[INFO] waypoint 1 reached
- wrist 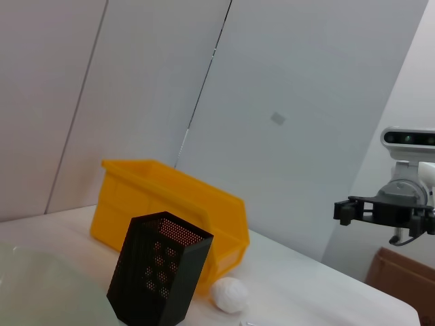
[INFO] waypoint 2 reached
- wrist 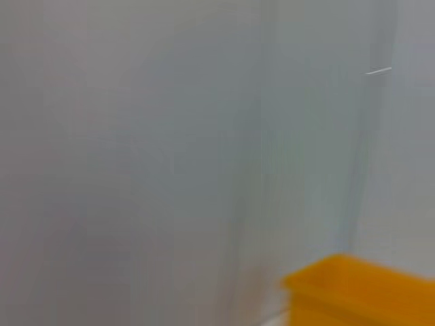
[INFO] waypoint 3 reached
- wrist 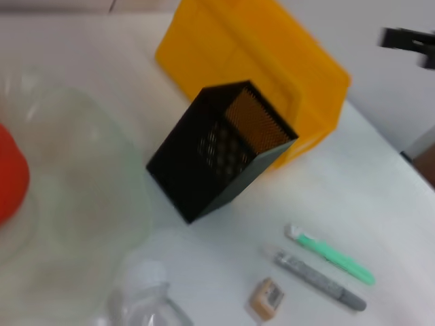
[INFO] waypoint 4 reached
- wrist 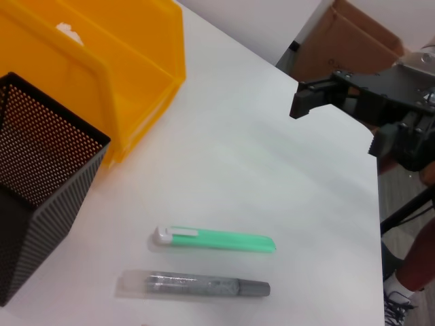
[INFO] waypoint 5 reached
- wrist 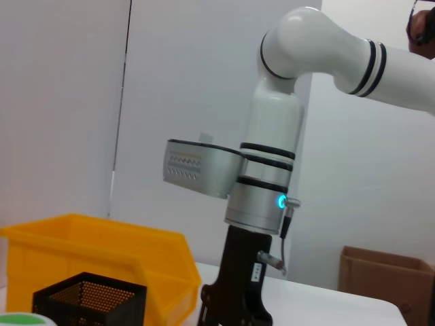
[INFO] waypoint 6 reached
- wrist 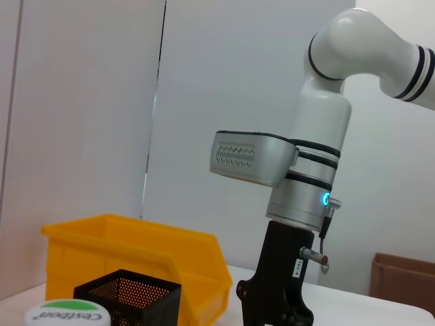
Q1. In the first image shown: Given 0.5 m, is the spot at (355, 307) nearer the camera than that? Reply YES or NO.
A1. NO

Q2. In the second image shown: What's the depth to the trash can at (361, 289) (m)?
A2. ~0.548 m

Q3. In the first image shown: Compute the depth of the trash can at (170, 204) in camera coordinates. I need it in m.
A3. ~0.558 m

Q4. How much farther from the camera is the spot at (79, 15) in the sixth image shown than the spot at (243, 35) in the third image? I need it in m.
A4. 0.233 m

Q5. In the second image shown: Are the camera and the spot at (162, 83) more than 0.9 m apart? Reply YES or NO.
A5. NO

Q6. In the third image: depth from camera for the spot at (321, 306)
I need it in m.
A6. ~0.411 m

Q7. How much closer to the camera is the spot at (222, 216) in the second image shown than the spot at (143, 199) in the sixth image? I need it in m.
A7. 0.459 m

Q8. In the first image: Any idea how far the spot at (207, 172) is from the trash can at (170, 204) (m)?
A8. ~0.443 m

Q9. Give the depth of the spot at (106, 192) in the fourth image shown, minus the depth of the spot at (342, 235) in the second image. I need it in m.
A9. -0.415 m

